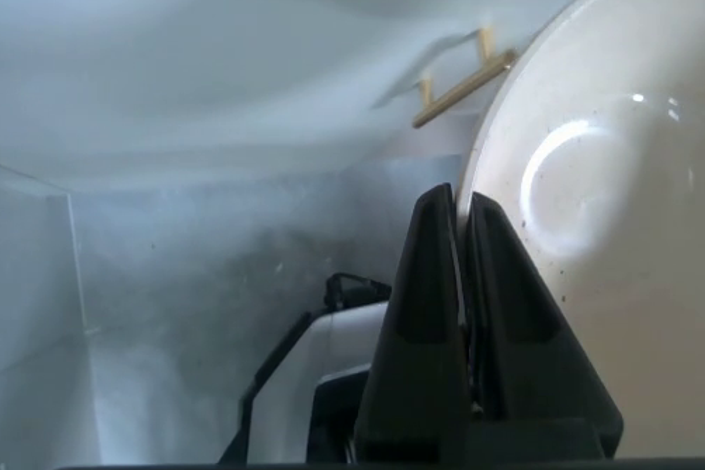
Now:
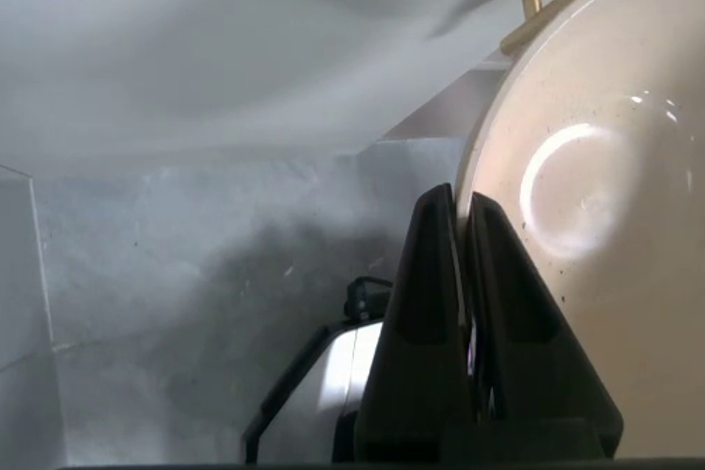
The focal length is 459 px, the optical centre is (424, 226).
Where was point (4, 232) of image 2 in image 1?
[52, 236]
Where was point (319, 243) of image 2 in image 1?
[307, 246]
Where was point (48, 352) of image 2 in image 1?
[82, 335]
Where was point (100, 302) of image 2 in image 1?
[123, 293]
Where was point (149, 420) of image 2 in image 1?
[162, 392]
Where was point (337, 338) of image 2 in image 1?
[315, 322]
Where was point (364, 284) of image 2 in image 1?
[340, 279]
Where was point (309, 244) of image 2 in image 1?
[298, 247]
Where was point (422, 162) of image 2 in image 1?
[397, 176]
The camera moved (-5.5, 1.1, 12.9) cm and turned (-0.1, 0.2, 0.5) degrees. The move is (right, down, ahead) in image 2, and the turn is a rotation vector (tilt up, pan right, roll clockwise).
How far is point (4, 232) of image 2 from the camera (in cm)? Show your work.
Match in image 1: (52, 236)
Lens distortion: small
With the camera's turn undone = (52, 236) rotated by (0.1, -0.2, -0.5) degrees = (49, 238)
Parallax in x = 49 - 4 = 45 px
Pixels from centre = 49 - 424 = -375 px
Depth = (focal length * move right - pixels from centre * move ahead) / parallax = (459 * (-5.5) - (-375) * 12.9) / 45 = (-2524.5 - (-4837.5)) / 45 = 2313 / 45 = 51.4 cm
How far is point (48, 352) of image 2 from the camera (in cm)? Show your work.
Match in image 1: (82, 335)
Lens distortion: small
With the camera's turn undone = (82, 335) rotated by (0.1, -0.2, -0.5) degrees = (81, 337)
Parallax in x = 81 - 48 = 33 px
Pixels from centre = 81 - 424 = -343 px
Depth = (focal length * move right - pixels from centre * move ahead) / parallax = (459 * (-5.5) - (-343) * 12.9) / 33 = (-2524.5 - (-4424.7)) / 33 = 1900.2 / 33 = 57.6 cm
